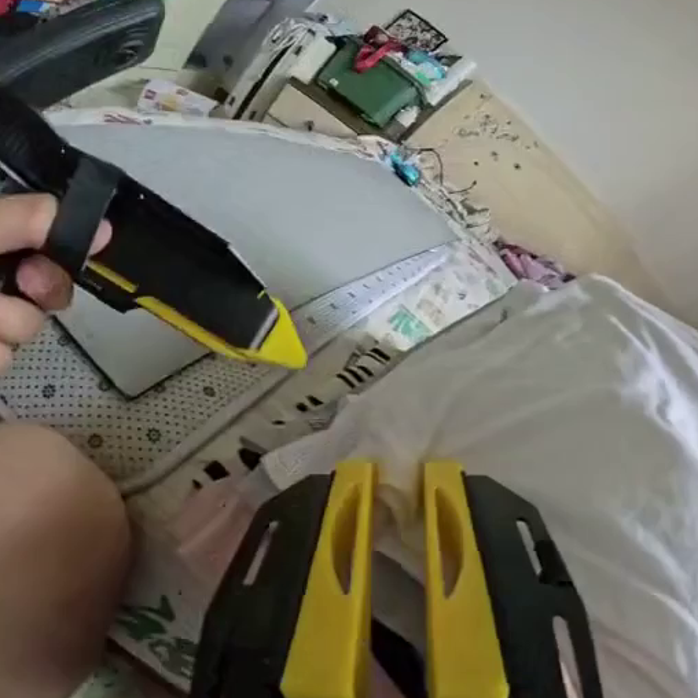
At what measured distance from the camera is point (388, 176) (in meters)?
1.364

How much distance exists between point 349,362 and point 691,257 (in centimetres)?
230.2

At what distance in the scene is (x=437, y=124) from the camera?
1910 mm

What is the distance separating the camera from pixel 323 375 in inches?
15.11

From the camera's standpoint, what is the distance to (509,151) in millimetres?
1852

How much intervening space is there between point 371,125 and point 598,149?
1.156 m

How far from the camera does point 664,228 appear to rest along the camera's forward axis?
168.1 cm

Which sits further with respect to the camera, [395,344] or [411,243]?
[411,243]

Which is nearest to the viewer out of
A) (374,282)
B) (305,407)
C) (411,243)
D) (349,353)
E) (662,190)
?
(305,407)

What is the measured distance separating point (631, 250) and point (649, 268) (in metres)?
0.147

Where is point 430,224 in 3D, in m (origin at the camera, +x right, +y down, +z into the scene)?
(0.248, -0.406, 1.227)

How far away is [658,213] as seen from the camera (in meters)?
1.672

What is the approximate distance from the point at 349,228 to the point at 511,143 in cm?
165.7

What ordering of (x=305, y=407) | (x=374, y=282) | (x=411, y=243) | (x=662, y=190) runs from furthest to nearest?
(x=662, y=190) > (x=411, y=243) > (x=374, y=282) > (x=305, y=407)

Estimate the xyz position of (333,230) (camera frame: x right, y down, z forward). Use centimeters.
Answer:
(-2.8, -19.7, 64.3)

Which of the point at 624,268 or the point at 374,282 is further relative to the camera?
the point at 624,268

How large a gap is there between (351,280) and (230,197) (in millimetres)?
199

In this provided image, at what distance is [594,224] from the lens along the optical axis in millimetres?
1818

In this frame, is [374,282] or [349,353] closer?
[349,353]

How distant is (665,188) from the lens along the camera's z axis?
1.615 metres

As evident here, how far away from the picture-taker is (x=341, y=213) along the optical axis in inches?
28.80

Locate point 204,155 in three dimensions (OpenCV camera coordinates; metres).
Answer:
(-0.209, -0.287, 0.528)

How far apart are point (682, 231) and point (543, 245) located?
0.821 m
